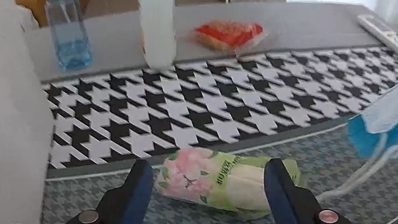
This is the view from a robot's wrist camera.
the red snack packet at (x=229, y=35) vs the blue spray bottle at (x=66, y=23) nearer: The blue spray bottle.
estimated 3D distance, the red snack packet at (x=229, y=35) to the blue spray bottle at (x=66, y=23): 19 cm.
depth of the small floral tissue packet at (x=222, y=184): 15 cm.
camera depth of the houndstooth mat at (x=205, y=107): 24 cm.
